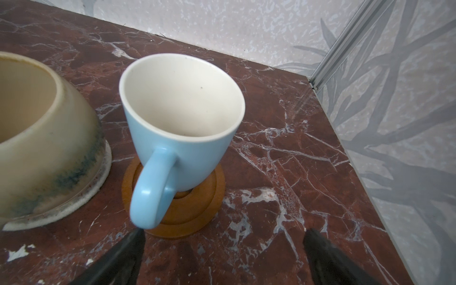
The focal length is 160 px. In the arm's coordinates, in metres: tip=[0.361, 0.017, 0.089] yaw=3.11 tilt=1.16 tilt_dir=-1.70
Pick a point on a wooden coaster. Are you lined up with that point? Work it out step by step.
Wooden coaster: at (193, 208)
Spot straight below the gripper: (201, 254)
Offset right in the picture ≈ -0.012 m
Offset up in the picture ≈ 0.037 m
Picture right, in the arm's axes = (cos(yaw), sin(yaw)) = (cos(3.11), sin(3.11)) = (-1.000, 0.032)
Picture up, in the arm's axes = (-sin(yaw), cos(yaw)) = (-0.032, -1.000)
Move = offset right × picture right + offset up × picture up = -0.012 × (-1.000, 0.032) + 0.037 × (-0.032, -1.000) = (0.011, -0.037) m
Goal = tip + move = (0.361, 0.017) + (0.011, -0.037) = (0.372, -0.020) m
Length of the move = √(0.011² + (-0.037)²) = 0.039 m
Lined up (within 0.02 m)? 0.039 ≥ 0.02, so no
